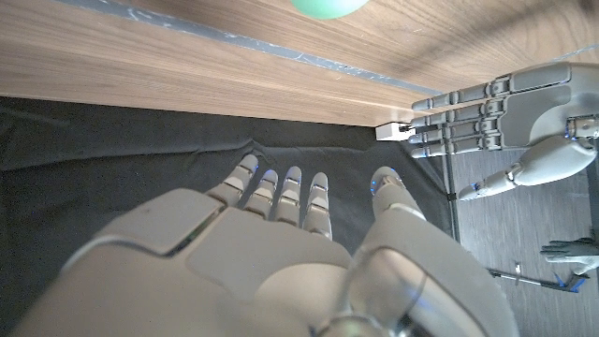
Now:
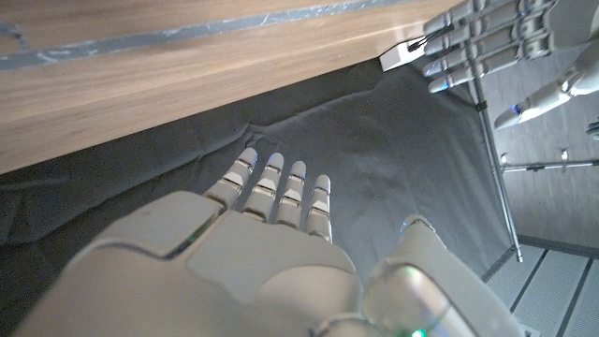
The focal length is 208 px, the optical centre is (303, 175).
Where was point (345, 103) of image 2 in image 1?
[339, 153]
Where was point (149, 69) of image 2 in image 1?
[197, 57]
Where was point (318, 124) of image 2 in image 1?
[312, 162]
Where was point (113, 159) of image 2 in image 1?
[119, 124]
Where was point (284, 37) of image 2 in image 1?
[308, 77]
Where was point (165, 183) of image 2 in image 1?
[158, 162]
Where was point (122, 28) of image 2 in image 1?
[198, 17]
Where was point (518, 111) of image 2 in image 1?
[476, 188]
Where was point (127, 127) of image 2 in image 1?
[147, 101]
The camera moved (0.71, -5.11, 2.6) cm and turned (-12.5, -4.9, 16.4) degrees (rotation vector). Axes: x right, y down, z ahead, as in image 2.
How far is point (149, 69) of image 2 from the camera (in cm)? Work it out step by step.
In image 1: (197, 57)
Lens distortion: small, but non-square pixels can throw off triangulation
Depth ≈ 22.1 cm
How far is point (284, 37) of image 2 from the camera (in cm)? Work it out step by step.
In image 1: (308, 77)
Lens distortion: small, but non-square pixels can throw off triangulation
Depth ≈ 27.9 cm
